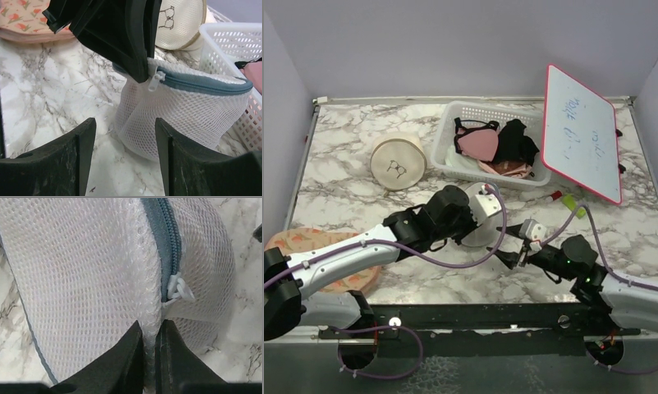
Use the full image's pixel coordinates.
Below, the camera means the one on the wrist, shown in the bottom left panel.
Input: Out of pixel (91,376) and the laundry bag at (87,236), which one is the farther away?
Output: laundry bag at (87,236)
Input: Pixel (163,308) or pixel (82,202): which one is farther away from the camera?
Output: pixel (82,202)
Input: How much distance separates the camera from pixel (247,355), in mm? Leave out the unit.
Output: 259
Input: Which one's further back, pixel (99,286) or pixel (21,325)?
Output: pixel (21,325)
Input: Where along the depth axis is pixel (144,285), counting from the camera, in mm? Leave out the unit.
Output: 116
